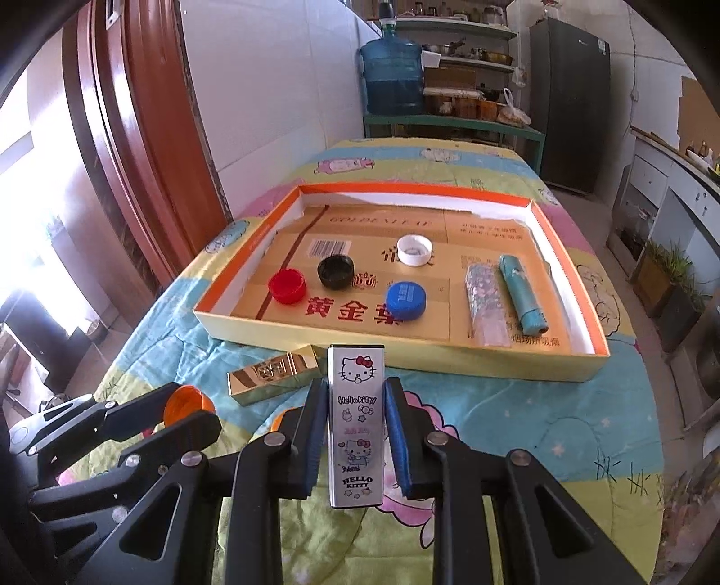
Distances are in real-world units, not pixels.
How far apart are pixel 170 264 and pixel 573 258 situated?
52.9 centimetres

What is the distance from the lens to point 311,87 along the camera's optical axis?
51.0 centimetres

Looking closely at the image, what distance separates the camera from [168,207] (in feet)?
0.87

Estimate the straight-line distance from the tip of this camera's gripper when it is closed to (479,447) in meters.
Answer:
0.08

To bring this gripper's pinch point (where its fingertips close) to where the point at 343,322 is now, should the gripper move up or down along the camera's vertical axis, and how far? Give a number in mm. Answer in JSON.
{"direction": "up", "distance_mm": 30}

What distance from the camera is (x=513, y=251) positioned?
24.3 centimetres

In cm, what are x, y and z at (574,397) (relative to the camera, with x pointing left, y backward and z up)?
(-15.0, -14.1, -5.7)

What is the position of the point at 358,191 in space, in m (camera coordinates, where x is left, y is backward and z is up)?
(-0.001, -0.319, 0.153)

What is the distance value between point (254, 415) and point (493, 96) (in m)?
2.46

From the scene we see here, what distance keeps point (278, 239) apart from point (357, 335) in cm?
17.5

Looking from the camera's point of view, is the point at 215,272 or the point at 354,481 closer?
the point at 354,481

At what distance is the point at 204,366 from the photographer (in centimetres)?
18.5

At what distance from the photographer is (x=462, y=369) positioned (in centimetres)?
16.1

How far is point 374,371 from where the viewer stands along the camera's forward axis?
0.389 ft

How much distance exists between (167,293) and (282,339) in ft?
0.61

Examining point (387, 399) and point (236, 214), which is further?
point (236, 214)

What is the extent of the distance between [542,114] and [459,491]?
2395 millimetres

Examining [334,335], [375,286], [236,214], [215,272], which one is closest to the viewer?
[334,335]

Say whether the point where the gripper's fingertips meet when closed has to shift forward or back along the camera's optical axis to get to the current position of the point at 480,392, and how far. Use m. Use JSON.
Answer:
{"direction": "forward", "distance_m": 0.025}

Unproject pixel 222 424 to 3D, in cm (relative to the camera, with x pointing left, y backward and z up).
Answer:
(8.9, -15.7, -7.2)

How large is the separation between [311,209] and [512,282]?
25.8cm

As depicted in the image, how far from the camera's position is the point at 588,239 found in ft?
3.76

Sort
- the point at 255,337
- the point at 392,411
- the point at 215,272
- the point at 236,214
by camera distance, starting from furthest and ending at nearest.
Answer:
the point at 236,214, the point at 215,272, the point at 255,337, the point at 392,411

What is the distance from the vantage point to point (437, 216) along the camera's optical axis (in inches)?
11.81

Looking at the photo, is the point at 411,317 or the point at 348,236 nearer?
the point at 411,317

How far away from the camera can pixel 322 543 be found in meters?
0.11

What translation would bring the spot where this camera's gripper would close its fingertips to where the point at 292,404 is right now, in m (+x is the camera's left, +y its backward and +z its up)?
(0.043, -0.037, -0.021)
